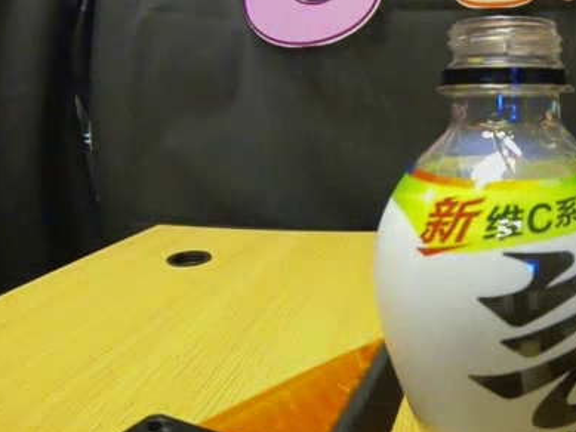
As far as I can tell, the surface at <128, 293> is forty-nine centimetres from the camera.
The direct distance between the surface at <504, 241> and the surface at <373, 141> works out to sixty-seven centimetres.
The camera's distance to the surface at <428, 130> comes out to sixty-nine centimetres.
